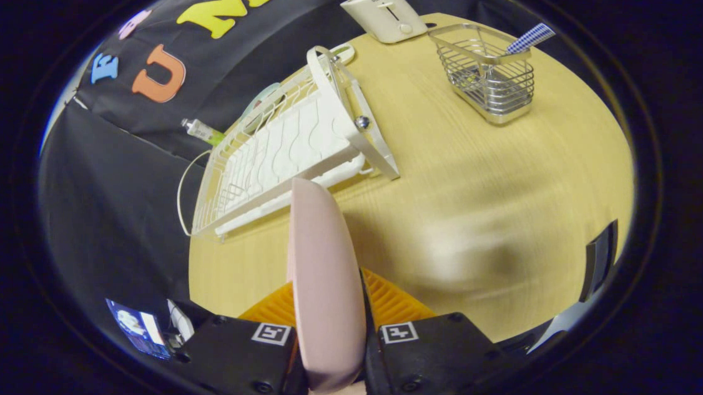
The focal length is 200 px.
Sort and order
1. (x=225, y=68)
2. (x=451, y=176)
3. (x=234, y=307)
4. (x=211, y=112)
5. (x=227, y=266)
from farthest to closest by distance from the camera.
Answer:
1. (x=211, y=112)
2. (x=225, y=68)
3. (x=227, y=266)
4. (x=234, y=307)
5. (x=451, y=176)

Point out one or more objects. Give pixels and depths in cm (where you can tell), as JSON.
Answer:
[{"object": "white toaster", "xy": [384, 15]}, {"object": "dark cloth wall", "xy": [120, 213]}, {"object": "dish rack", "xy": [289, 144], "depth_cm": 34.1}, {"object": "wire basket", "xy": [487, 77]}, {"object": "spoon", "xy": [530, 37]}, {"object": "pink plate", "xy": [323, 276]}]

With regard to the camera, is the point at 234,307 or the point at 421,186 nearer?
the point at 421,186

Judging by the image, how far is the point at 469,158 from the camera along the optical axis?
17.7 centimetres

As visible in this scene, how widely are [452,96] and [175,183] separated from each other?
3.699 ft

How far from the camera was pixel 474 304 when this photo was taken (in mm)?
124

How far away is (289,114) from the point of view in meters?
0.382

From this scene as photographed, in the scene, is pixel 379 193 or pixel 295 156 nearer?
pixel 379 193

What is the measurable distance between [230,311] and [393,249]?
0.354 m

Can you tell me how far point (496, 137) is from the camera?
0.548ft

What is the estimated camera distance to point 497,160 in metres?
0.160

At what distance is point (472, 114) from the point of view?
0.190 metres

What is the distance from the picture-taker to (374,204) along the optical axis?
217mm

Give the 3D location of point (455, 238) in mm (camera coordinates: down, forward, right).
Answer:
(42, 160, 93)

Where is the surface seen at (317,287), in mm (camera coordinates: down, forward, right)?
(45, 78, -14)

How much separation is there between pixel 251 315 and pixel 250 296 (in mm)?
250

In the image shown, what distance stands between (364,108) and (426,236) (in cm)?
21.3

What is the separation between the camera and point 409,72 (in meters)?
0.273
